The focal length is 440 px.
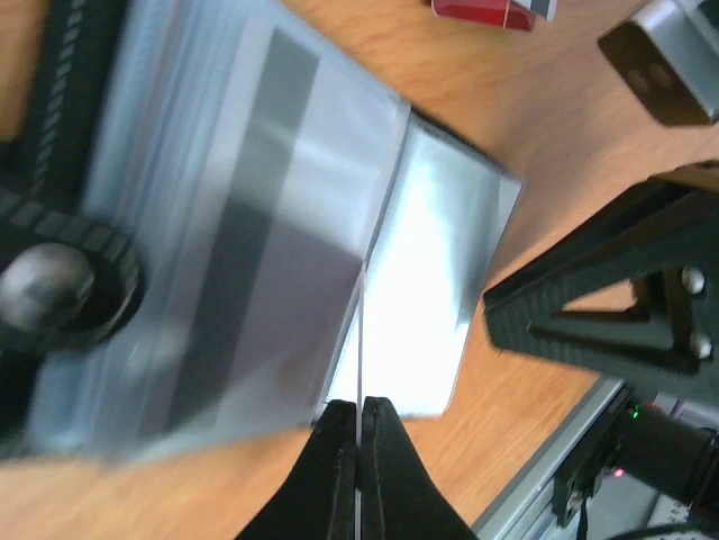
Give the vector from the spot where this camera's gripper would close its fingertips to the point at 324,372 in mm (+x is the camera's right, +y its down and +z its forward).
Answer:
(-10, -3, 31)

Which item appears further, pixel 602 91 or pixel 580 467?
pixel 580 467

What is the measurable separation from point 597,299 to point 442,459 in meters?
0.156

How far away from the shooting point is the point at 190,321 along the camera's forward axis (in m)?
0.092

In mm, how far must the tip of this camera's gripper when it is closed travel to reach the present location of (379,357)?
50

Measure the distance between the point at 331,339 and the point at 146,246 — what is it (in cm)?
5.8

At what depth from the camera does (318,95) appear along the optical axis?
9.7 cm

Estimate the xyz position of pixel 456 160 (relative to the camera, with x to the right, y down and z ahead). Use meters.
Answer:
(0.033, -0.035, 0.145)

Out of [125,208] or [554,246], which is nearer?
[125,208]

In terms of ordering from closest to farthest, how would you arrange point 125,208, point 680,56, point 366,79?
point 125,208 < point 366,79 < point 680,56

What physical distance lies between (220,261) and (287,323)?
1.06 inches

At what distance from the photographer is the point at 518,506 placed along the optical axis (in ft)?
0.985

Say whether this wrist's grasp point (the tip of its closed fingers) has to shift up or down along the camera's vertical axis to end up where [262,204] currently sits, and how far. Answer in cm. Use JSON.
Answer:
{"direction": "up", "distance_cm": 4.8}

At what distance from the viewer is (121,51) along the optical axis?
0.259 ft

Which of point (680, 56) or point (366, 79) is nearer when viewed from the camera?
point (366, 79)

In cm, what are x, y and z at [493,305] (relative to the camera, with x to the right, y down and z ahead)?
(5.1, 1.4, 16.3)

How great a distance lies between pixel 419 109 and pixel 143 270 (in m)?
0.096

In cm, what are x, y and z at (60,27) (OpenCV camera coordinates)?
(-5.1, -4.1, 7.5)

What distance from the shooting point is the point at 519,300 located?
0.154 m

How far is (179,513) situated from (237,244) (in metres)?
0.082

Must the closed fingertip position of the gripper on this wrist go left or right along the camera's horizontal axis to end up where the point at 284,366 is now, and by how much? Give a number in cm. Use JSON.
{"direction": "left", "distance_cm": 1.9}

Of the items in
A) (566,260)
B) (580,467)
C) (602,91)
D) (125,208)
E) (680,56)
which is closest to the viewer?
(125,208)

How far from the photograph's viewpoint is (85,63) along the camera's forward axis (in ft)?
0.253

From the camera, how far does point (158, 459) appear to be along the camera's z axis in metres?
0.113

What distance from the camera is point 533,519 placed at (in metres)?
0.328

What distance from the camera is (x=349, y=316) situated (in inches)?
5.02

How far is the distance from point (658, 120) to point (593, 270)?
69 millimetres
